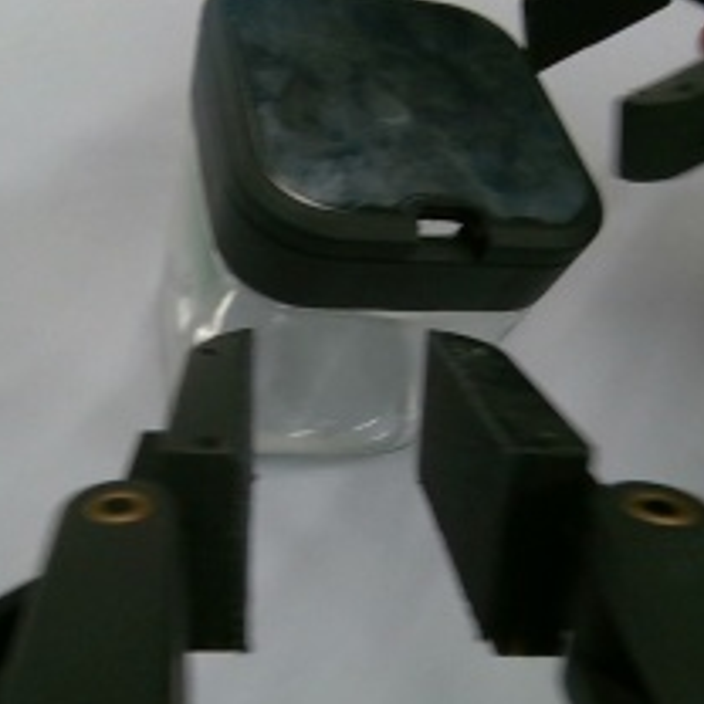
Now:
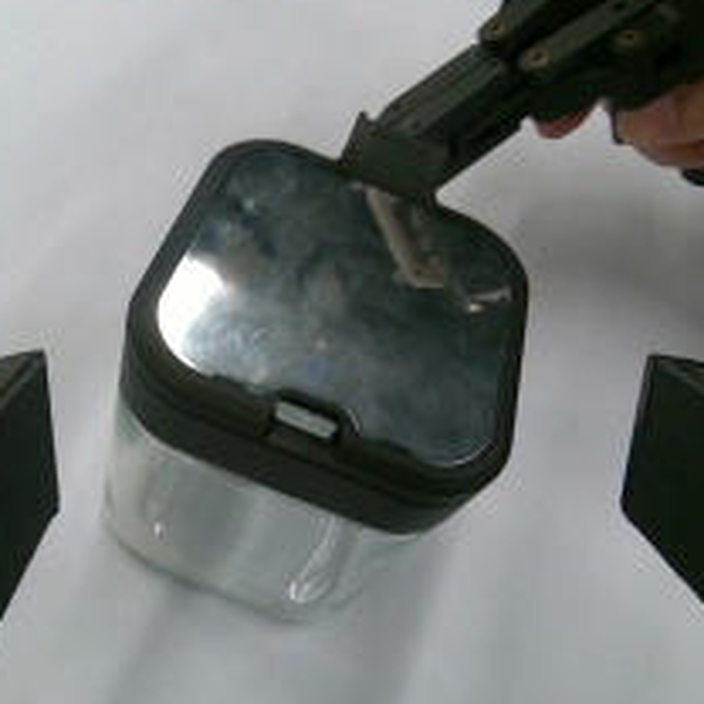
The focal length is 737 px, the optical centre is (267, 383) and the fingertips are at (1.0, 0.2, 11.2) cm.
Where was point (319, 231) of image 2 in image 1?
[342, 53]
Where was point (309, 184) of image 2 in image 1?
[304, 11]
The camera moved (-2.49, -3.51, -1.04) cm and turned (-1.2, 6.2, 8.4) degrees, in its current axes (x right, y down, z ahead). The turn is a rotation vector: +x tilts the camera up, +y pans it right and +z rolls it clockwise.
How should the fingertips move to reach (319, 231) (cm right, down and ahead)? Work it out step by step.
In image 1: (342, 53)
Lens distortion: small
Corrected for the turn = (342, 53) rotated by (1.2, -6.2, -8.4) degrees = (212, 33)
Parallax in y = 33 - 231 = -198 px
Pixels from centre = 33 - 383 = -350 px
Depth = (focal length * move down - pixels from centre * move ahead) / parallax = (737 * (-3.51) - (-350) * (-1.04)) / (-198) = (-2586.87 - 364) / (-198) = -2950.87 / (-198) = 14.9 cm
Right of the camera = (x - centre x) * depth / focal length = (319 - 267) * 14.9 / 737 = 1.1 cm
Down from the camera = (y - centre y) * depth / focal length = (231 - 383) * 14.9 / 737 = -3.1 cm
From the fingertips = (right, down, depth) - fingertips = (1.1, -3.1, 14.9) - (1.0, 0.2, 11.2) = (0.1, -3.3, 3.7) cm
Between the fingers? no
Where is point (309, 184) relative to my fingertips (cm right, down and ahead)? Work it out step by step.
In image 1: (304, 11)
Lens distortion: small
Corrected for the turn = (304, 11) rotated by (1.2, -6.2, -8.4) degrees = (168, -6)
Parallax in y = -6 - 184 = -190 px
Pixels from centre = -6 - 383 = -389 px
Depth = (focal length * move down - pixels from centre * move ahead) / parallax = (737 * (-3.51) - (-389) * (-1.04)) / (-190) = (-2586.87 - 404.56) / (-190) = -2991.43 / (-190) = 15.7 cm
Right of the camera = (x - centre x) * depth / focal length = (309 - 267) * 15.7 / 737 = 0.9 cm
Down from the camera = (y - centre y) * depth / focal length = (184 - 383) * 15.7 / 737 = -4.2 cm
From the fingertips = (right, down, depth) - fingertips = (0.9, -4.2, 15.7) - (1.0, 0.2, 11.2) = (-0.1, -4.4, 4.5) cm
Between the fingers? no
